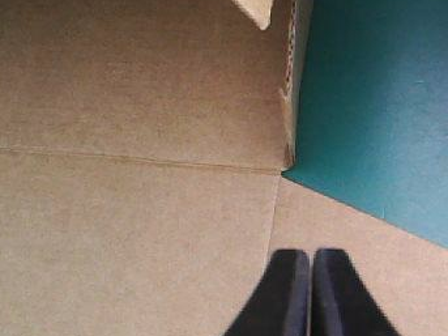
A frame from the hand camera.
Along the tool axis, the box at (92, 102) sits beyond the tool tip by 0.195 meters.
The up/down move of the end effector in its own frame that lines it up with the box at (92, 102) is 0.028 meters down.
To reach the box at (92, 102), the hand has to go left.
